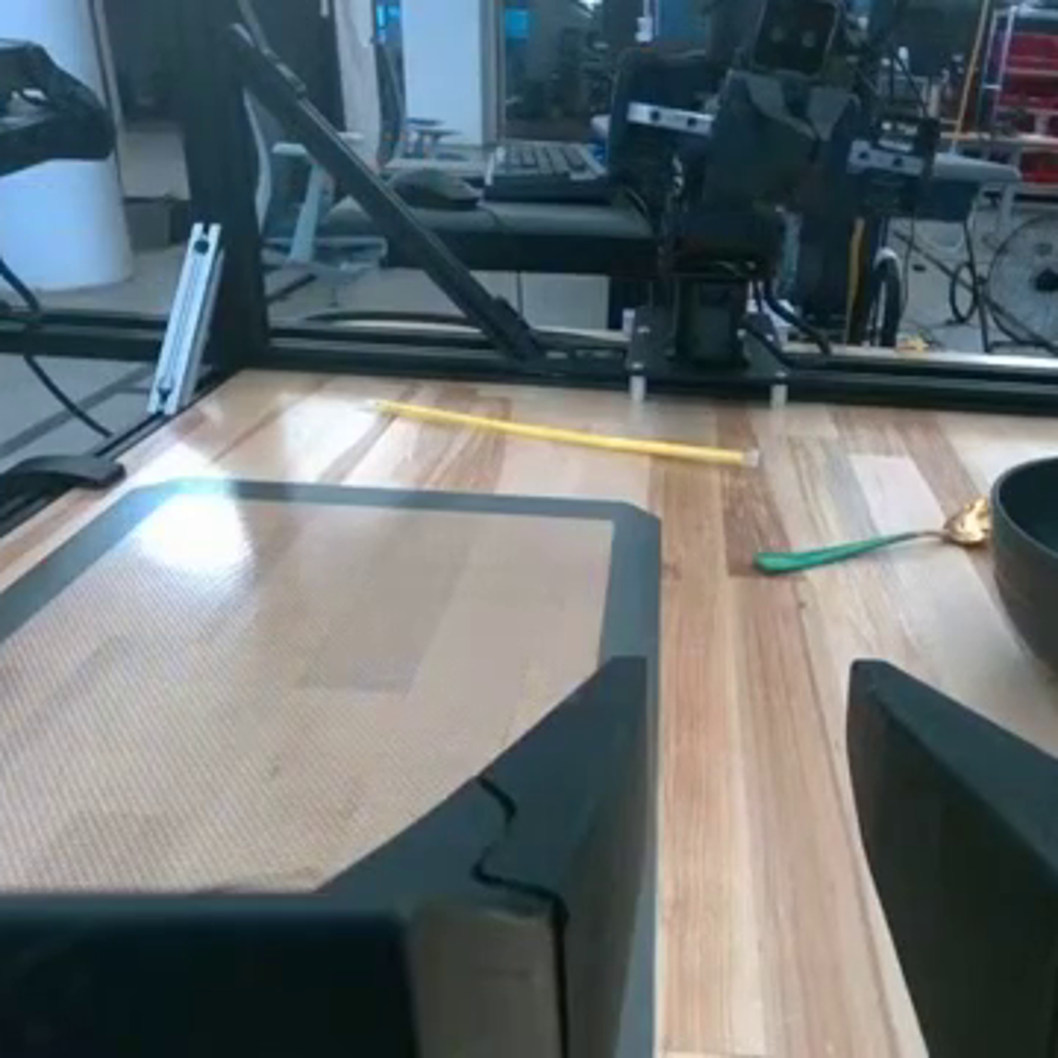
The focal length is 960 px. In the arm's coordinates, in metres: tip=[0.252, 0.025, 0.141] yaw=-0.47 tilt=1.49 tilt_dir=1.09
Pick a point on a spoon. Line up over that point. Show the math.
Spoon: at (862, 551)
Where the gripper would land: below the picture
Gap right in the picture ~ 0.106 m
Gap up in the picture ~ 0.367 m
Picture right, in the arm's axes = (cos(yaw), sin(yaw)) = (cos(-0.47), sin(-0.47)) = (0.892, -0.453)
Picture up, in the arm's axes = (-sin(yaw), cos(yaw)) = (0.453, 0.892)
Move = gap right * picture right + gap up * picture up = 0.106 * (0.892, -0.453) + 0.367 * (0.453, 0.892) = (0.261, 0.279) m
Goal = tip + move = (0.252, 0.025) + (0.261, 0.279) = (0.513, 0.304) m
Length of the move = sqrt(0.261**2 + 0.279**2) = 0.382 m
Lined up to begin with (within 0.02 m)? 0.382 >= 0.02, so no
